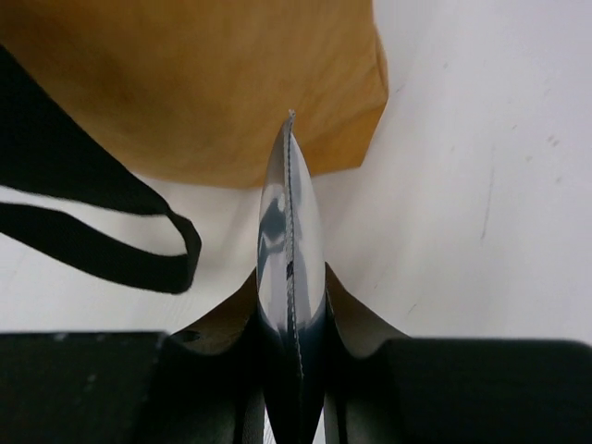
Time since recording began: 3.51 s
Tell me which of pixel column 284, row 255 and the bag at column 213, row 83 is more distant from the lens.
the bag at column 213, row 83

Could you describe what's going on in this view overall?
A dark two-fingered gripper is holding a shiny, silvery item with a seam running down its middle, seen above a pale, marked surface. Beyond it is a brown, paper-like object, and a black strap loops in from the left.

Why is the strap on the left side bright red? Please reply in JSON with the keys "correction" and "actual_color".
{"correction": "The strap on the left is not bright red.", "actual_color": "black"}

Please tell me the depth of pixel column 167, row 330 as seen from the camera.
12.3 in

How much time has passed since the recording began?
3.51 s

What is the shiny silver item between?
The gripper's two dark fingers

What's the z-distance of pixel column 126, row 301 from the camera?
12.9 in

